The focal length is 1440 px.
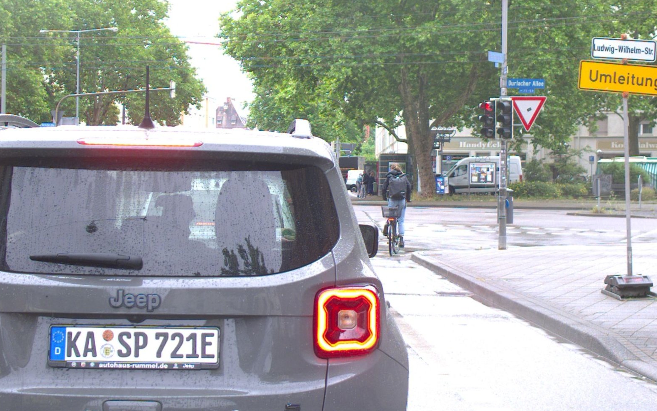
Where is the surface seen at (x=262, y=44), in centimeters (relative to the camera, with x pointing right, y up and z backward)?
(-336, 819, -7370)

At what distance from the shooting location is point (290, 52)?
7434 centimetres

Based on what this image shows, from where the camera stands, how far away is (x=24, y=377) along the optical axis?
4344mm

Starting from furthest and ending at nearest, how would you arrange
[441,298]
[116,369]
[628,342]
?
[441,298]
[628,342]
[116,369]

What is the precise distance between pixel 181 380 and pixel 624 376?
774 cm

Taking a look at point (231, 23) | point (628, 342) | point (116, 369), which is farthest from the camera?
point (231, 23)

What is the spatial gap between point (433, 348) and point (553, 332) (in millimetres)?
2303

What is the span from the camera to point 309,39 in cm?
7342

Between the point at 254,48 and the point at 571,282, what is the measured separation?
56.1m

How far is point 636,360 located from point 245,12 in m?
65.5

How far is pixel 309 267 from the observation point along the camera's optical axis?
4.42m

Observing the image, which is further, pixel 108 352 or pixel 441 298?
pixel 441 298

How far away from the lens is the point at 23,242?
438 cm

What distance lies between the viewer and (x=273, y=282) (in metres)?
4.35

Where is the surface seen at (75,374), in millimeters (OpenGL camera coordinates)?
(-766, -507, -4362)

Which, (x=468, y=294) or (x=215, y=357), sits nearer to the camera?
(x=215, y=357)

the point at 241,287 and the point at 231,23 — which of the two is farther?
the point at 231,23

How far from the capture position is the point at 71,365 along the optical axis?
4.36 m

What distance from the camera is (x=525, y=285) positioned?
19.0 metres

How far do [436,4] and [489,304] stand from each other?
61.7m

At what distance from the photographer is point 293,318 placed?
4405mm

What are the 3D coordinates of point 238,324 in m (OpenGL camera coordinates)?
(-0.27, -0.35, -4.35)

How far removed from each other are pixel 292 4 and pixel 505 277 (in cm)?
5644
